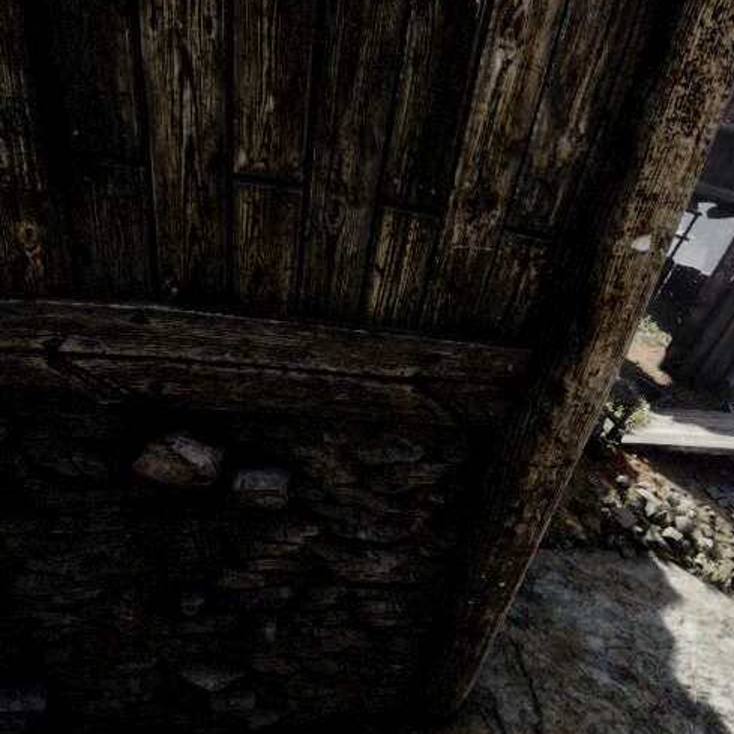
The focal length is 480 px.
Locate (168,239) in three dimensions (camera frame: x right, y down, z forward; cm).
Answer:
(-65, -42, 153)

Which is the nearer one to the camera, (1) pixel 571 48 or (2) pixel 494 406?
(1) pixel 571 48

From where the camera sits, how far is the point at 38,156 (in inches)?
48.9

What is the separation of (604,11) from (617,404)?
688cm

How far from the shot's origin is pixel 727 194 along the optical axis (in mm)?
8012

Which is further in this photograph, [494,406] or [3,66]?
[494,406]

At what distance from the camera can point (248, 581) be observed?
2.44m

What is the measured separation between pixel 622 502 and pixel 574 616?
1.90m

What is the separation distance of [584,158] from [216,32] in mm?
1226

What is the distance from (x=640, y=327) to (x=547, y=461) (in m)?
9.89

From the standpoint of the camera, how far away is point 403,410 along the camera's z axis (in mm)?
2035

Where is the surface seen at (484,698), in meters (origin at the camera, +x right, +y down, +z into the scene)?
(0.85, 2.46, 3.64)

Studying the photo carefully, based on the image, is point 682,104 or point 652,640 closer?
point 682,104

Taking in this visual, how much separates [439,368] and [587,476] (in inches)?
192

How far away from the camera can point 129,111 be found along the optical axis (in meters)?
1.32

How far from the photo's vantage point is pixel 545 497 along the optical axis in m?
2.37

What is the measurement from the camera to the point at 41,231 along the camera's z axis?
1425 mm

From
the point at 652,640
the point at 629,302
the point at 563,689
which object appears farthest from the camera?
the point at 652,640

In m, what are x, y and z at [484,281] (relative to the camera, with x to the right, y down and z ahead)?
(0.44, -0.32, 1.85)

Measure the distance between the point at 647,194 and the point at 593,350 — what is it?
23.3 inches

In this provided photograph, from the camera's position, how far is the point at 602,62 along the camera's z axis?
5.00 ft

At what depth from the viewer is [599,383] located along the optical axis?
2.07 meters

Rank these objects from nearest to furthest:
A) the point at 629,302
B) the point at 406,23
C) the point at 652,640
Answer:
the point at 406,23, the point at 629,302, the point at 652,640
